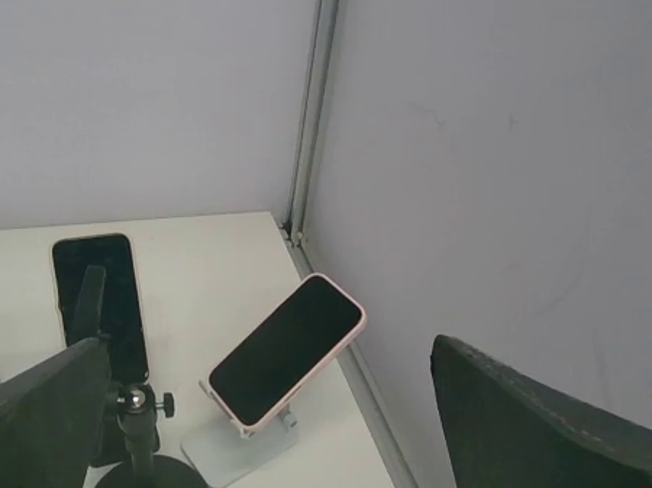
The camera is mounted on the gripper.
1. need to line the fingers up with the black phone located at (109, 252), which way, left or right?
Going by the photo, left.
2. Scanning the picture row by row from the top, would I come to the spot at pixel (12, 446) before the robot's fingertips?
No.
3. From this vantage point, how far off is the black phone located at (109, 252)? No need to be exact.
It's roughly 20 inches from the lens.
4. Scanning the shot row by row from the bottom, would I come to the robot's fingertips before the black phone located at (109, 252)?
Yes.
